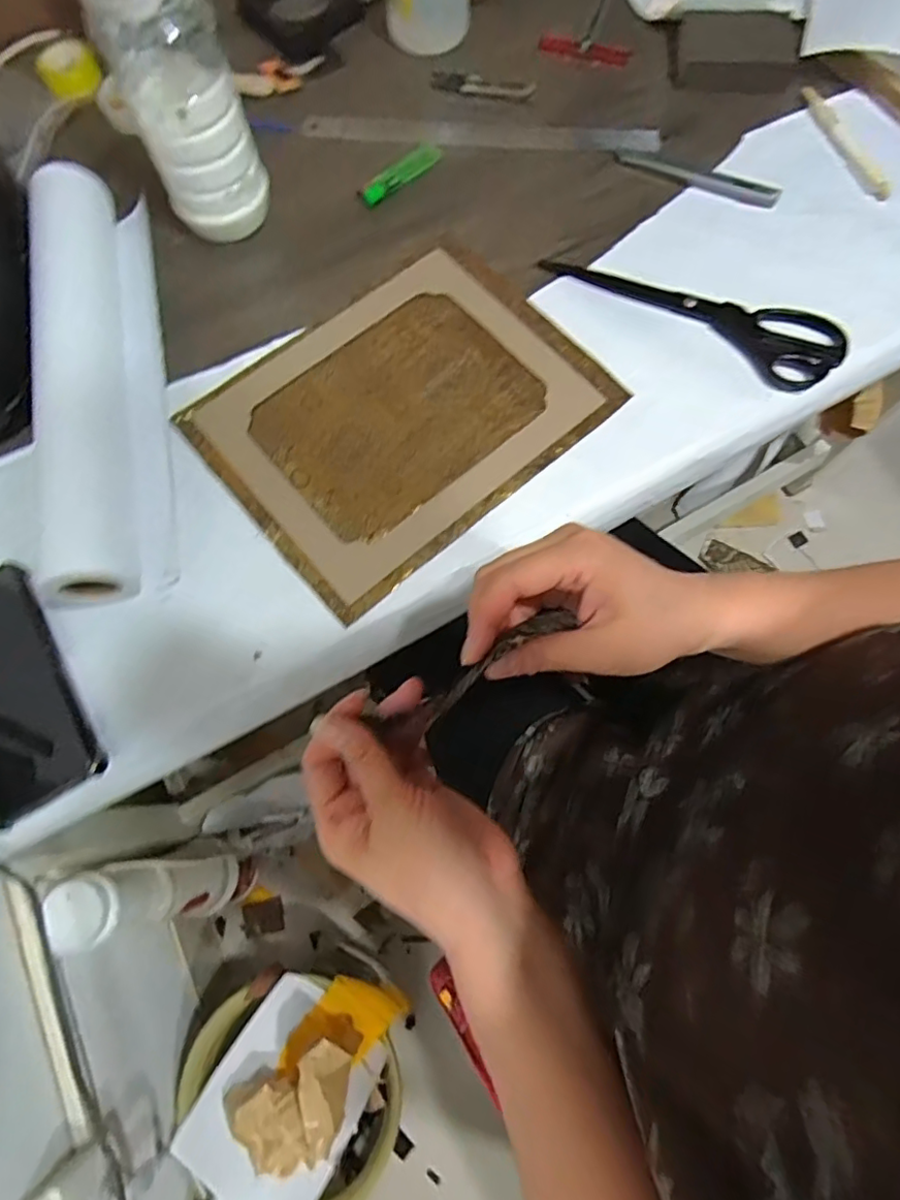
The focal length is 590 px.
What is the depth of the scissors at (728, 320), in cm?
47.8
